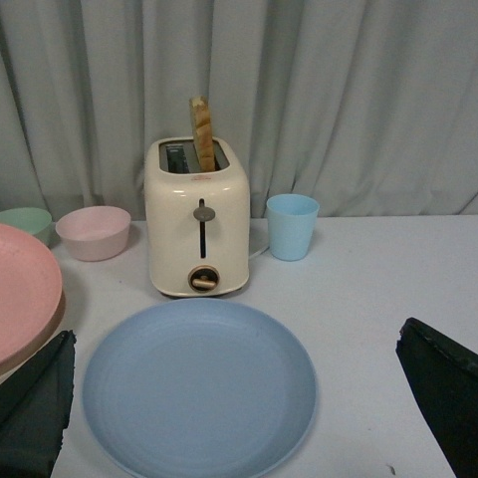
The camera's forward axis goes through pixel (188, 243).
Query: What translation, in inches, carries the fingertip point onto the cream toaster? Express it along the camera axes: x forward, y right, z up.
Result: 13.4, 0.1, 2.4
